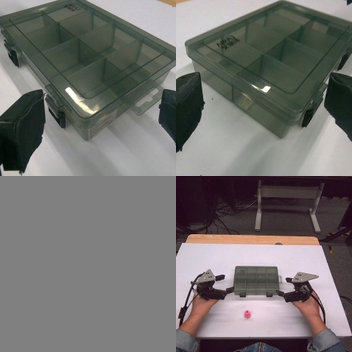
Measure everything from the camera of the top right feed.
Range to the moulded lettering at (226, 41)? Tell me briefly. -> About 17.4 centimetres from the camera.
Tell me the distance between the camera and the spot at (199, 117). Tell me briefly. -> Close to 9.1 centimetres.
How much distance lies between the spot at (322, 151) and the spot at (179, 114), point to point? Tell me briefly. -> About 13.1 centimetres.
